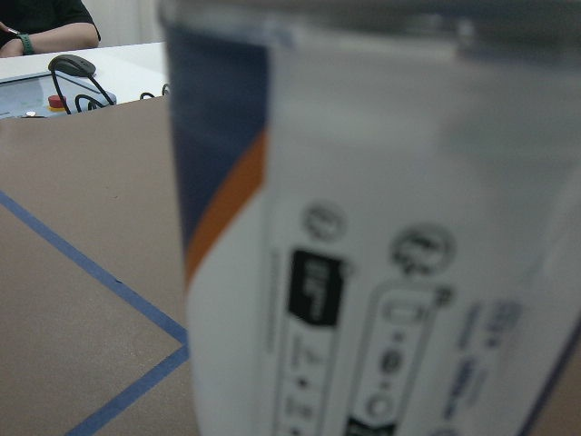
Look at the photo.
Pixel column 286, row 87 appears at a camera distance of 95 millimetres.
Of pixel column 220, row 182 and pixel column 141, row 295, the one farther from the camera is pixel column 141, row 295.
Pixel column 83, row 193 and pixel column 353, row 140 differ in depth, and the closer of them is pixel column 353, row 140.
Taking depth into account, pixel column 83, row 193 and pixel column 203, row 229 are 343 millimetres apart.
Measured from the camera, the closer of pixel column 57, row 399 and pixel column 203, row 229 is pixel column 203, row 229.
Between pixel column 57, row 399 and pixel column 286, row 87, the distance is 224 millimetres.
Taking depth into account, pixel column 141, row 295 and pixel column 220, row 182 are 227 millimetres apart.
